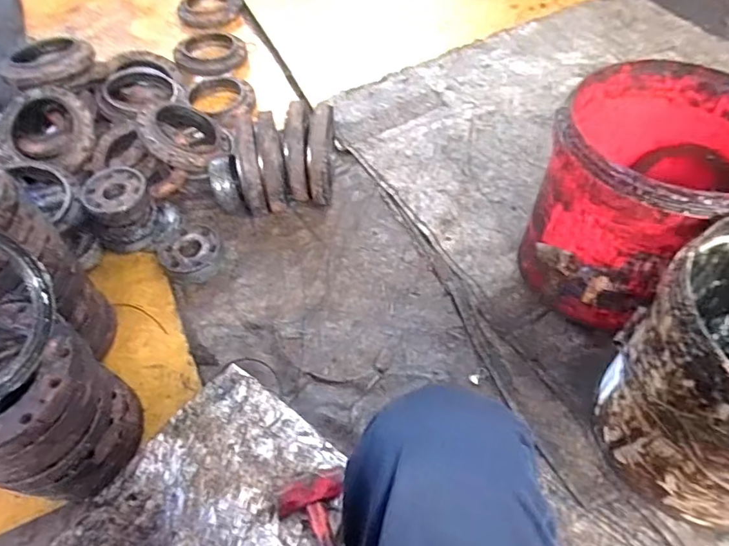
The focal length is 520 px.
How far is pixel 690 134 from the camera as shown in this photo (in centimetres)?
88.2

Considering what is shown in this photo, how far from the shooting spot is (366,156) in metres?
1.165

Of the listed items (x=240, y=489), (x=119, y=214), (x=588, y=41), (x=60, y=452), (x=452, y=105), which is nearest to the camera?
(x=60, y=452)

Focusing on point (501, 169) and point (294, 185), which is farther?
point (501, 169)

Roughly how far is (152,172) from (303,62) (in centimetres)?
52.9

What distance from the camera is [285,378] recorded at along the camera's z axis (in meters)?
0.874

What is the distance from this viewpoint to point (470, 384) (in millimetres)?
865

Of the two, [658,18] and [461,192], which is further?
[658,18]

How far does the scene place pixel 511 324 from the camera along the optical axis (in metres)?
0.943

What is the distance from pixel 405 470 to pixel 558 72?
49.75 inches

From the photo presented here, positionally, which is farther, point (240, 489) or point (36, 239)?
point (240, 489)

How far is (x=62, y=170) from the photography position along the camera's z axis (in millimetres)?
968

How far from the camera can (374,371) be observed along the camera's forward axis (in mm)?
877

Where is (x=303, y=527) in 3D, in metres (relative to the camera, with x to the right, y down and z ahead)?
(-0.089, 0.368, 0.745)

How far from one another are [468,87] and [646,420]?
0.899 meters

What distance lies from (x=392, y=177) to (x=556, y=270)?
40.9 centimetres

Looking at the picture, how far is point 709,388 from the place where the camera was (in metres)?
0.560

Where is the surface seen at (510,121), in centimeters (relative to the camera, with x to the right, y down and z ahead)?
(33.6, -35.5, 124.7)

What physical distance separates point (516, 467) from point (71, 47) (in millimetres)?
1180

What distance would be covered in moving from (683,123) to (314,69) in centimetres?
84.7

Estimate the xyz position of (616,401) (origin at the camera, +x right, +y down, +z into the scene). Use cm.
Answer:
(34.8, 17.9, 75.9)

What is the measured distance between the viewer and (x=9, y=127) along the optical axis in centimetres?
100.9

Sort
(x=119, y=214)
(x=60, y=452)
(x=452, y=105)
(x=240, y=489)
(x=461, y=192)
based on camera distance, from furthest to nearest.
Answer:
(x=452, y=105) > (x=461, y=192) > (x=119, y=214) > (x=240, y=489) > (x=60, y=452)
